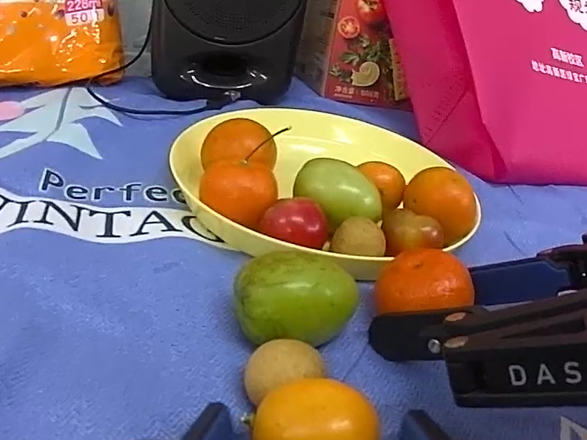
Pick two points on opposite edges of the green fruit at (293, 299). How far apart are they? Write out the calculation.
Actual span ≈ 4.7 cm
Opposite edges: (233, 298), (358, 301)
Apparent span = sqrt((358 - 233)^2 + (301 - 298)^2) = 125 px
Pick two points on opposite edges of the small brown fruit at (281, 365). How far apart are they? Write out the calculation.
Actual span ≈ 2.5 cm
Opposite edges: (243, 383), (315, 350)
Apparent span = sqrt((315 - 243)^2 + (383 - 350)^2) = 79 px
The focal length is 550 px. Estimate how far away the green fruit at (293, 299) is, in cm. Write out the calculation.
Depth = focal length * actual span / apparent span = 550 * 4.7 / 125 = 20.7 cm
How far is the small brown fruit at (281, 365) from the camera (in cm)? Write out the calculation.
Depth = focal length * actual span / apparent span = 550 * 2.5 / 79 = 17.4 cm
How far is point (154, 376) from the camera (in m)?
0.18
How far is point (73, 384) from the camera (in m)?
0.17
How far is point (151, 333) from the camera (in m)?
0.20
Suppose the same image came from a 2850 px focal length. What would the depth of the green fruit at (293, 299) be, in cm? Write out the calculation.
Depth = focal length * actual span / apparent span = 2850 * 4.7 / 125 = 107.2 cm
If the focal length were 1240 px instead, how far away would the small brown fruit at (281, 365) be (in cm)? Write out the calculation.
Depth = focal length * actual span / apparent span = 1240 * 2.5 / 79 = 39.2 cm
